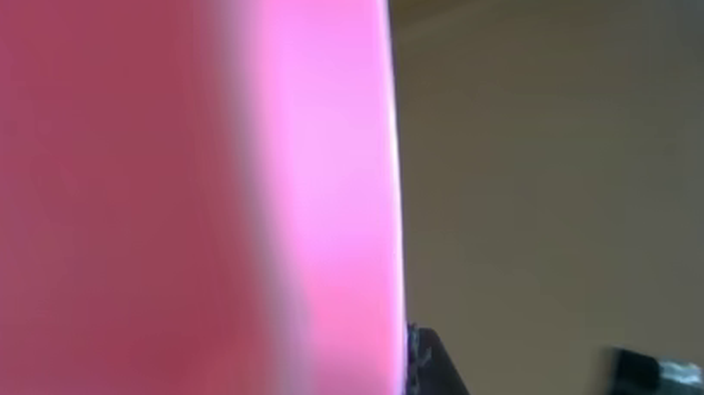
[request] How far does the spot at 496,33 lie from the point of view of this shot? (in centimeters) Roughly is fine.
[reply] I'd estimate 86cm.
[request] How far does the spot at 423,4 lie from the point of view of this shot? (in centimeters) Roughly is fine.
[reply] I'd estimate 89cm.
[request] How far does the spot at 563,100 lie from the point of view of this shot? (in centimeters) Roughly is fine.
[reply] I'd estimate 82cm.
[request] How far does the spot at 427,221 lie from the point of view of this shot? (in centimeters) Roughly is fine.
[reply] I'd estimate 87cm.
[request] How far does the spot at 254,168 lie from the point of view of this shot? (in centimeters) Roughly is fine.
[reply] I'd estimate 7cm.
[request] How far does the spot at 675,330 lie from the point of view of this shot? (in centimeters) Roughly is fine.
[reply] I'd estimate 76cm.
